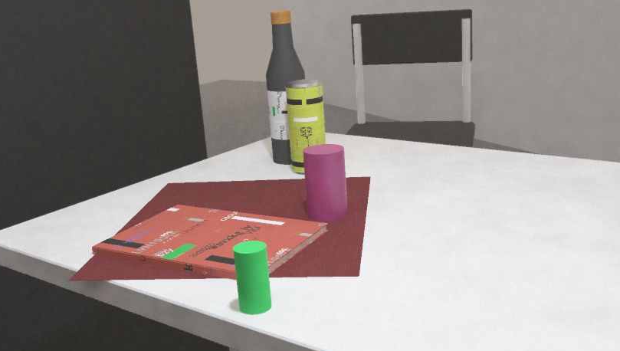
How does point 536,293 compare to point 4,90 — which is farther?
point 4,90

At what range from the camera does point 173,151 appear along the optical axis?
1450 millimetres

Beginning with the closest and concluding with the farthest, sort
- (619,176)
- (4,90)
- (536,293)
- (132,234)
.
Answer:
(536,293) < (132,234) < (619,176) < (4,90)

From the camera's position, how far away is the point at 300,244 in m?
0.763

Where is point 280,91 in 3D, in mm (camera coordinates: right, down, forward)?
(-45, -127, 1073)

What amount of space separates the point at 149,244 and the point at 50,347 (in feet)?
2.000

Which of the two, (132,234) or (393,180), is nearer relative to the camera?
(132,234)

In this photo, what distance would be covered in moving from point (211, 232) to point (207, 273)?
9.8 cm

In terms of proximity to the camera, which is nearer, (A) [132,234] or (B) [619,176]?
(A) [132,234]

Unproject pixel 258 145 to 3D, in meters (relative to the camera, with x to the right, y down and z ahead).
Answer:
(-0.090, -0.053, 1.241)

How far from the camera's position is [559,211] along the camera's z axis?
824 mm

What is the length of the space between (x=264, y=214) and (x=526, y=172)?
1.230 ft

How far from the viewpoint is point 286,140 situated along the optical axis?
43.06 inches

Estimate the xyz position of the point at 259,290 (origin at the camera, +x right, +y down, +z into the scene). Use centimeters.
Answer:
(-4.5, 10.2, 62.4)

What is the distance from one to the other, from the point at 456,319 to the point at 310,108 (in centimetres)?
48.5

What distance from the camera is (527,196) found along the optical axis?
883 millimetres

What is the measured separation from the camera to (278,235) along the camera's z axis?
78.6cm

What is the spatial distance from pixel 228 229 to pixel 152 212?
154mm

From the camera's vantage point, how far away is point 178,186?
1.029m

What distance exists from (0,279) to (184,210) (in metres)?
0.474

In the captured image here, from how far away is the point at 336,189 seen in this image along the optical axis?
838mm

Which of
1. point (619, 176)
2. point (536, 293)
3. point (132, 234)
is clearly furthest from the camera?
point (619, 176)

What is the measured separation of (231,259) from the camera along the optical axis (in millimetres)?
730
